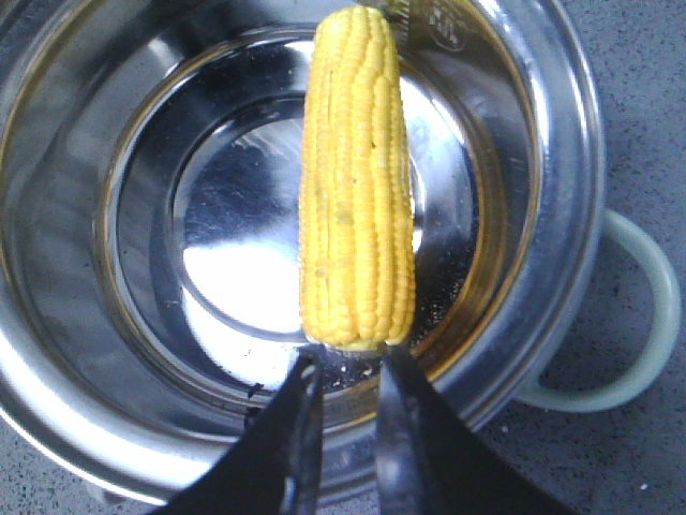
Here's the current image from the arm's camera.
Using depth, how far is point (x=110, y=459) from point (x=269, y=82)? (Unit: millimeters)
Somewhere around 182 millimeters.
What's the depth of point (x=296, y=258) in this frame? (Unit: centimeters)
Around 25.9 centimeters.
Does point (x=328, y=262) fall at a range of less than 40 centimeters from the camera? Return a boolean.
true
